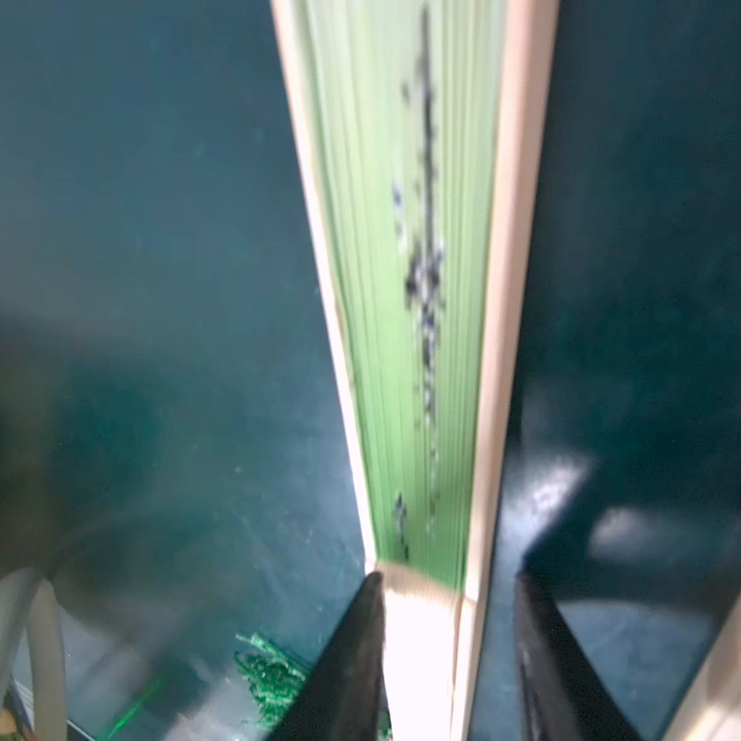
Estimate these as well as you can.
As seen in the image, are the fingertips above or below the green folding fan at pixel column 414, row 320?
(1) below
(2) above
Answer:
(1)
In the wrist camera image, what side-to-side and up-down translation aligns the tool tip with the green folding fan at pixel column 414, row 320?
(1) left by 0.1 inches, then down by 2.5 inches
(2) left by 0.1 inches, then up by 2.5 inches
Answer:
(2)
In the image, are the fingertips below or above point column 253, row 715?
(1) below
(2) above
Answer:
(2)
